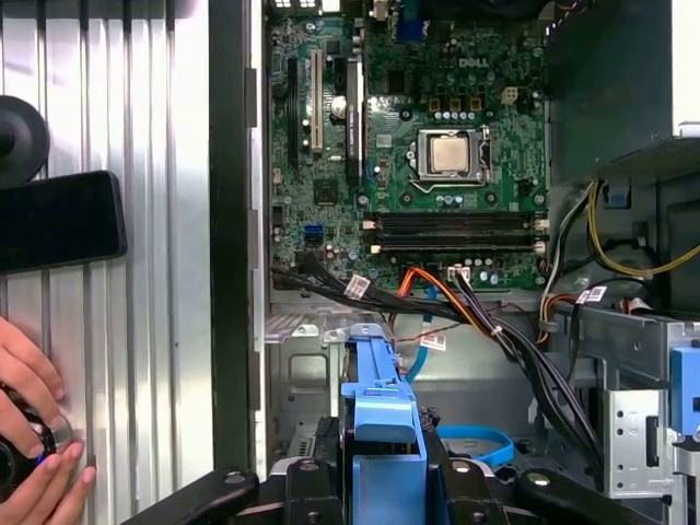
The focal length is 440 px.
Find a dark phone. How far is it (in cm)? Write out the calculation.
Location: (61, 221)
Endpoints: (52, 178), (65, 265)
Size in the image = √((65 − 52)² + (265 − 178)²) = 88 px
Real size ≈ 7.9 cm
Depth = focal length × real size / size in the image = 440 × 7.9 / 88 = 39.5 cm
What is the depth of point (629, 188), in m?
0.393
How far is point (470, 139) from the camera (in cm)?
37.7
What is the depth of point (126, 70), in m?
0.398
